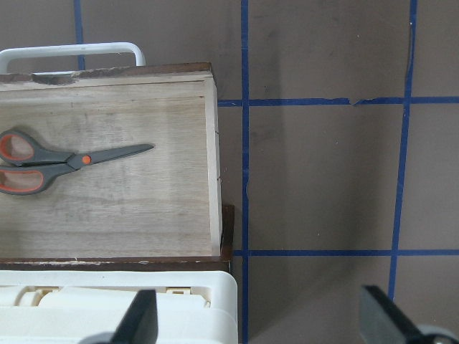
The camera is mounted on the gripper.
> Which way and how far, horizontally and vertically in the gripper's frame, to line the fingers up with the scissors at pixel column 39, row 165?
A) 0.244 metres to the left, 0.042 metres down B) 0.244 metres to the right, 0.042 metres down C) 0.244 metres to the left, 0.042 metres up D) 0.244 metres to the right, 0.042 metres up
C
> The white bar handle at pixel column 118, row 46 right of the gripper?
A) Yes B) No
B
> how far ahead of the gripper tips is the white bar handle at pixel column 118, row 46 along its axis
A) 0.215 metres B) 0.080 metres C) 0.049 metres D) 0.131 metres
A
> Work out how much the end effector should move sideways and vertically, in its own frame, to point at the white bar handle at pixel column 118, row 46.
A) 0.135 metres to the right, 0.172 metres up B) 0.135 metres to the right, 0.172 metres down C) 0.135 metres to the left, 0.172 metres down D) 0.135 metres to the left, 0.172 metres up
D
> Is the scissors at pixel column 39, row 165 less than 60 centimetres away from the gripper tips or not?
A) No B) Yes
B
